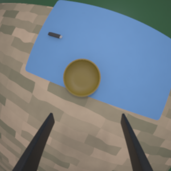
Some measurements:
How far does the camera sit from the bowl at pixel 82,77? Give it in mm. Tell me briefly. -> The bowl at pixel 82,77 sits 267 millimeters from the camera.
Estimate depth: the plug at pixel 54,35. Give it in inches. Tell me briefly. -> The distance between the lens and the plug at pixel 54,35 is 10.6 inches.
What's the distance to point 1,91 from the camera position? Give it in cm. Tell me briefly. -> Looking through the camera, point 1,91 is about 30.7 centimeters away.
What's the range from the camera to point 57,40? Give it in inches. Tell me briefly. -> The estimated depth of point 57,40 from the camera is 10.8 inches.
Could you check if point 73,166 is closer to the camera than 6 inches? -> no
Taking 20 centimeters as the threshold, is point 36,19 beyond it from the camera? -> yes
